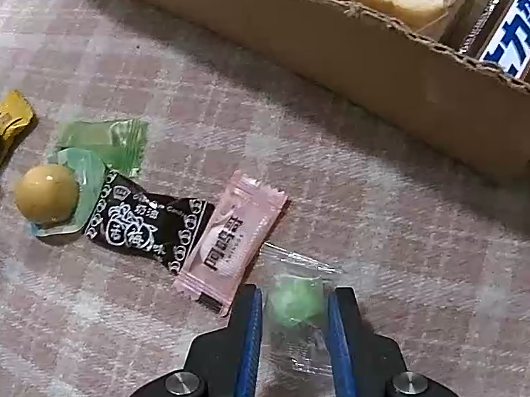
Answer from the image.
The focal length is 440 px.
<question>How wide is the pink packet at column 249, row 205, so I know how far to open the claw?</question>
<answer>2.0 cm</answer>
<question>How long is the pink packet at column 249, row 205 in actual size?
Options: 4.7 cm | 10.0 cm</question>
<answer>4.7 cm</answer>
